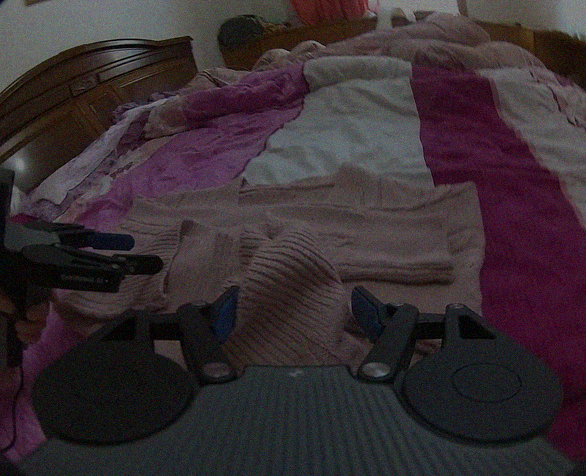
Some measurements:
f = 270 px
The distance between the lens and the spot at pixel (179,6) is 158.1 cm.
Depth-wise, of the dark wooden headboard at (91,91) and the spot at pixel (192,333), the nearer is the spot at pixel (192,333).
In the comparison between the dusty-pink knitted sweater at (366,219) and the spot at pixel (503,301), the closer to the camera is the spot at pixel (503,301).
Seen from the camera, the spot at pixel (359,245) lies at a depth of 22.6 cm.
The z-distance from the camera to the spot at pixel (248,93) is 67.7 cm.
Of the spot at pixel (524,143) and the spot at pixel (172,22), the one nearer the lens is the spot at pixel (524,143).
